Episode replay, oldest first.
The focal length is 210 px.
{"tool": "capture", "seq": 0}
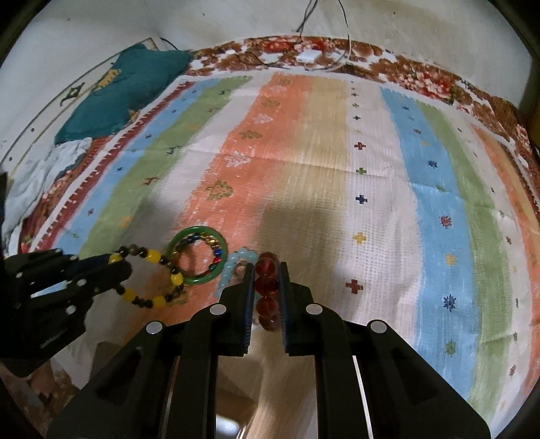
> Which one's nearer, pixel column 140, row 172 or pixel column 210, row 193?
That would be pixel column 210, row 193.
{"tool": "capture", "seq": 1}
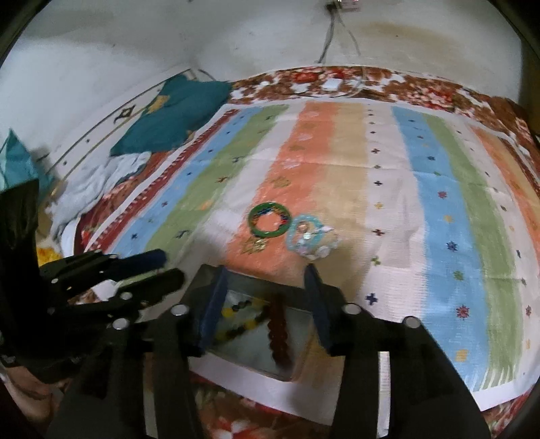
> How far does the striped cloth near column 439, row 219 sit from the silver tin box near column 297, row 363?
Around 32.0 cm, point to point.
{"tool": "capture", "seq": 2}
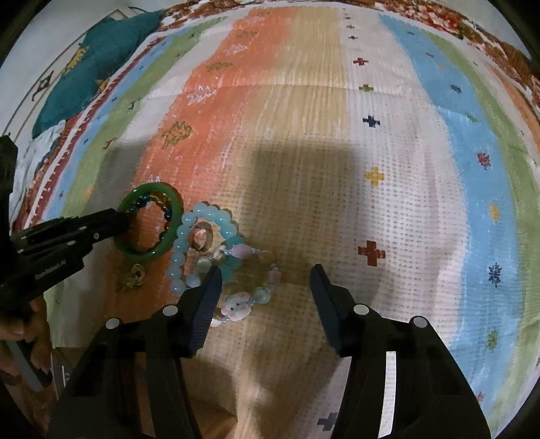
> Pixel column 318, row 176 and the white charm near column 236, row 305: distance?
Looks like 10.7 cm.
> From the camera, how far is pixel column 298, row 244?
It's about 13.4 cm away.
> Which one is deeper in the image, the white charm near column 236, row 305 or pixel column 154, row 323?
The more distant is the white charm near column 236, row 305.
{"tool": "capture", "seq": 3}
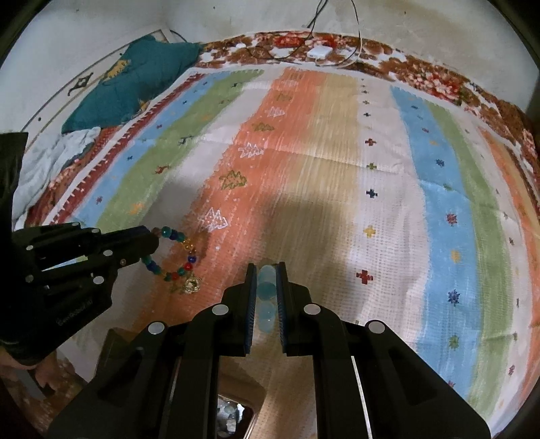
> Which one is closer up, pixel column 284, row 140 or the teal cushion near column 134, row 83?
Pixel column 284, row 140 is closer to the camera.
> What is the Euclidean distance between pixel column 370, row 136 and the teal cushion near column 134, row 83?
About 71.7 cm, straight-line.
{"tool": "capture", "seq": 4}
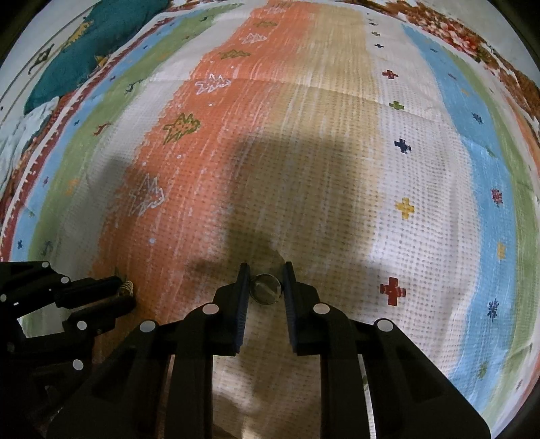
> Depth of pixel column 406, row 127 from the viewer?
Approximately 14.4 cm.
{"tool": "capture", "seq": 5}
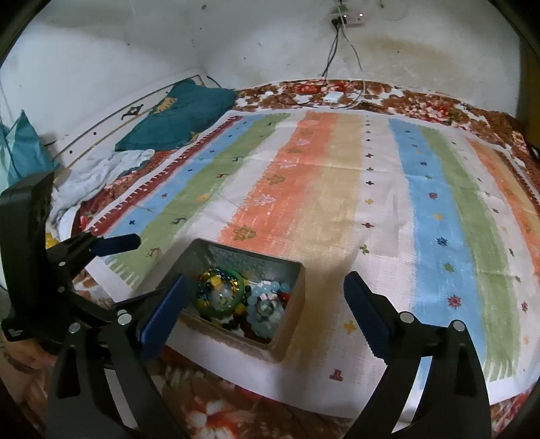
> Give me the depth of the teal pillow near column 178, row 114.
The teal pillow near column 178, row 114 sits about 77.3 cm away.
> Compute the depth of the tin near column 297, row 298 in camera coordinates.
Depth: 18.5 cm.
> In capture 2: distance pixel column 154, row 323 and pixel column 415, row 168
Best guess: 19.4 cm.
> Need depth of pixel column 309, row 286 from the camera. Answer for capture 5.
I'd estimate 25.0 cm.
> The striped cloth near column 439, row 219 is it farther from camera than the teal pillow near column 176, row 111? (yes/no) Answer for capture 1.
no
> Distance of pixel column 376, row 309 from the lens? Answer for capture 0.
About 17.6 cm from the camera.
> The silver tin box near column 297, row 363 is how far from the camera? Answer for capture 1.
Depth: 14.4 cm.
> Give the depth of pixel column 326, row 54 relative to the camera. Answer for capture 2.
20.2 cm.
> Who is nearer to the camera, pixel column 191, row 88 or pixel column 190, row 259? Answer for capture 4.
Pixel column 190, row 259, it seems.
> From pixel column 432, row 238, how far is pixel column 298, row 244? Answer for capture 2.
Around 9.9 cm, point to point.
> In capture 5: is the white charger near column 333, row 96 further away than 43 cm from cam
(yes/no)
yes
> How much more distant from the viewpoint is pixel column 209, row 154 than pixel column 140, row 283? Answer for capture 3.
By about 10.9 cm.
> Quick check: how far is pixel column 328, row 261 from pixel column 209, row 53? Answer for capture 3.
97.1 cm or so.
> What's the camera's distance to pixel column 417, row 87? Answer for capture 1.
That's 59.3 cm.
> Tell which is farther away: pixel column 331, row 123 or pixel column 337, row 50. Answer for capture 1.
Pixel column 337, row 50 is further away.
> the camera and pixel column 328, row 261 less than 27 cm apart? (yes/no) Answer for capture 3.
yes
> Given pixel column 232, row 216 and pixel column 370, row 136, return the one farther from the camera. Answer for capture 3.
Pixel column 370, row 136 is more distant.
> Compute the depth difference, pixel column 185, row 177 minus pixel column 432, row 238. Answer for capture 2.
5.6 cm behind.
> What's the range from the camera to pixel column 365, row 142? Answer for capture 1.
Approximately 45.3 cm.
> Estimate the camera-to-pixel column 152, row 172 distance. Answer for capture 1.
Its depth is about 59.7 cm.
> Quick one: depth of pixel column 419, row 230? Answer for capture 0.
Its depth is about 21.7 cm.
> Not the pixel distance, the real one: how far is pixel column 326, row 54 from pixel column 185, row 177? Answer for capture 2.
I get 23.8 cm.
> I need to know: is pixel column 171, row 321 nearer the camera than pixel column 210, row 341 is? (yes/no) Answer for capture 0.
no
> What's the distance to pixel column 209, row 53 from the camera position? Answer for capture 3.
67.1 cm from the camera.
